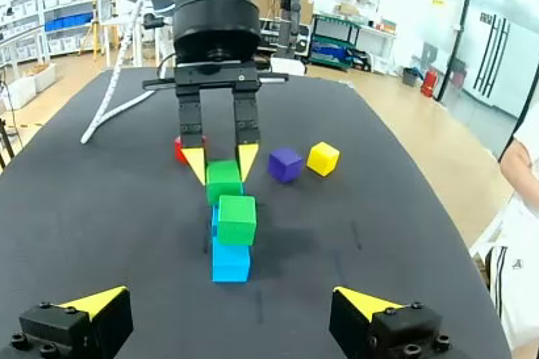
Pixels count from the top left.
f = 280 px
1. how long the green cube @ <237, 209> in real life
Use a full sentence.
The estimate for the length of the green cube @ <237, 209> is 4.0 centimetres.
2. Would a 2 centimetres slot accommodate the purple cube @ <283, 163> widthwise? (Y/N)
N
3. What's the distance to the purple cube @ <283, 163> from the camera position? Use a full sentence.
In camera coordinates, the purple cube @ <283, 163> has a depth of 33.1 centimetres.
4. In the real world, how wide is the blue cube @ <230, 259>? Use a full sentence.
The real width of the blue cube @ <230, 259> is roughly 3.1 centimetres.
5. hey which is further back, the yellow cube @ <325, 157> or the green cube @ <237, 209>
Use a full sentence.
Of the yellow cube @ <325, 157> and the green cube @ <237, 209>, the more remote from the camera is the yellow cube.
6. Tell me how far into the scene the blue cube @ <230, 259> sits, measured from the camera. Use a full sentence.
The estimated depth of the blue cube @ <230, 259> from the camera is 22.3 centimetres.
